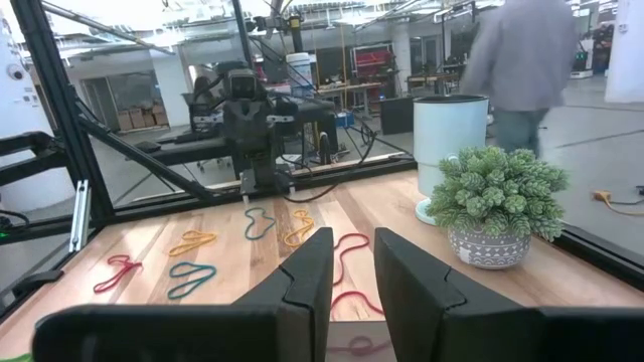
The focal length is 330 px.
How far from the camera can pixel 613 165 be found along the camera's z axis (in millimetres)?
2907

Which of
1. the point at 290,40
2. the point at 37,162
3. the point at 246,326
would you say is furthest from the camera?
the point at 290,40

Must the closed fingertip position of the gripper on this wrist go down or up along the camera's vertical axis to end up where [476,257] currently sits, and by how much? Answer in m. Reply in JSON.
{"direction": "down", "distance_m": 0.070}

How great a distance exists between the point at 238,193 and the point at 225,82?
0.260m

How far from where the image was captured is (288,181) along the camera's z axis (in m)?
0.760

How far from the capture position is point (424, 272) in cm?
7.3

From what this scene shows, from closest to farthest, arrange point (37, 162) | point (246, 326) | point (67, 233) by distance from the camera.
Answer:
point (246, 326) < point (37, 162) < point (67, 233)

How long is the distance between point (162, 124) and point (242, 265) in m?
4.208

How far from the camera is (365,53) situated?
158.12 inches

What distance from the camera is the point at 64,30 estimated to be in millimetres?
3620

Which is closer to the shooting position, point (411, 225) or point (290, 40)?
point (411, 225)

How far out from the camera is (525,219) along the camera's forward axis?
0.338m

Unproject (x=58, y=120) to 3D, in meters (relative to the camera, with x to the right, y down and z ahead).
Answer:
(-0.514, -0.122, 0.631)

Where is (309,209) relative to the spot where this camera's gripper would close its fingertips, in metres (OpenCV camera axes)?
(-0.038, 0.035, 0.545)

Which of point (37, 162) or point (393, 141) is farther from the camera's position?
point (393, 141)

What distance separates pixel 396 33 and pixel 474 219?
417.9 centimetres

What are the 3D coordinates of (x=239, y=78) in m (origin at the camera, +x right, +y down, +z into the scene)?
(-0.145, -0.182, 0.570)

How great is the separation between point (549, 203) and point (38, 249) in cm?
86.3

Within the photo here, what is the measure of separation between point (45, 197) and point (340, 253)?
4268mm

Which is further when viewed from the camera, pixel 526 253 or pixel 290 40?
pixel 290 40

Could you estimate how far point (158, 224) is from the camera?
2.219 feet

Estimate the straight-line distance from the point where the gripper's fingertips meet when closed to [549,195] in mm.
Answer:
335

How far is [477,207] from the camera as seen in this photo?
0.342 metres

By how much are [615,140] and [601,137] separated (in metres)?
0.194

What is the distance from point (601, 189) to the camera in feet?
8.227

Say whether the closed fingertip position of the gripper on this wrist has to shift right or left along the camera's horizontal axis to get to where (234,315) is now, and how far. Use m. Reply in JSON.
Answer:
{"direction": "left", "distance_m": 0.020}

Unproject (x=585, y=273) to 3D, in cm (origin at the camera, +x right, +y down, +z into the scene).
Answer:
(29.6, 10.2, 36.7)
